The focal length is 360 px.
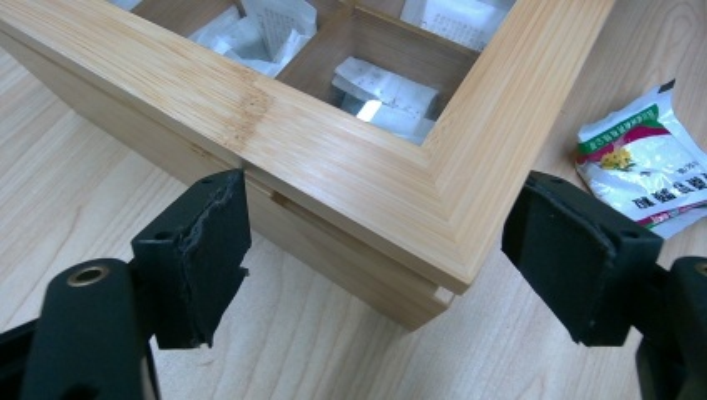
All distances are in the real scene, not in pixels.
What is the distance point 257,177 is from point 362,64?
0.265 ft

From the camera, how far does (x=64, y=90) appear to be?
0.178m

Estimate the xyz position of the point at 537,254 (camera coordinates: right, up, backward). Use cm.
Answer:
(4.4, -1.3, -8.7)

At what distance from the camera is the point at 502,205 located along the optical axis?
0.078m

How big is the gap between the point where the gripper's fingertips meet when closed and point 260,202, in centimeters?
4.0

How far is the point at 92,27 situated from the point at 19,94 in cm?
17.3

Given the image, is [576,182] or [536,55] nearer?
[536,55]

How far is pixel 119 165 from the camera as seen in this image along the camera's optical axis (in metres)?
0.197

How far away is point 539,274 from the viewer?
3.42 inches

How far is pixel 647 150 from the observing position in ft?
0.605

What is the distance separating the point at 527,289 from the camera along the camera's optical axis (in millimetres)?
165

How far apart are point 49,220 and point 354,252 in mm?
177

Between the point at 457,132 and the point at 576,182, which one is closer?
the point at 457,132

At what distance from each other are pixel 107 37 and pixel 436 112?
0.110m

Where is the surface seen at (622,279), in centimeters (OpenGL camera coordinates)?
(5.1, -1.5, -6.8)

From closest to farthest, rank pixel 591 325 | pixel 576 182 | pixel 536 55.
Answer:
pixel 591 325, pixel 536 55, pixel 576 182

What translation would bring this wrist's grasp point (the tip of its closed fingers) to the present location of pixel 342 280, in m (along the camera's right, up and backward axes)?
(-0.014, -0.032, -0.043)

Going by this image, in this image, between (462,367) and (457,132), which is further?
(462,367)

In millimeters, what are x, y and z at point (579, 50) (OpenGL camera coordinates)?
(60, 40, -95)

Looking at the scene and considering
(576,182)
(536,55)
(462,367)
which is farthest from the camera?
(576,182)

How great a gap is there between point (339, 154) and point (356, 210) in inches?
0.60

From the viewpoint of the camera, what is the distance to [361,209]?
80 millimetres

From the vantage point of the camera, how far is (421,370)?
152mm

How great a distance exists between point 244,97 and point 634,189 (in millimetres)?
183

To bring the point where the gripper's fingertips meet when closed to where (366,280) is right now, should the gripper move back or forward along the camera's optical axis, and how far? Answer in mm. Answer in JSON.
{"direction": "forward", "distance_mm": 20}

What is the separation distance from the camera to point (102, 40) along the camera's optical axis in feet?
0.340

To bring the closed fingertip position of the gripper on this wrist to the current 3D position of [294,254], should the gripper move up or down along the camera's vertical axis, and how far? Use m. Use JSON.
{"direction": "down", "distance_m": 0.023}
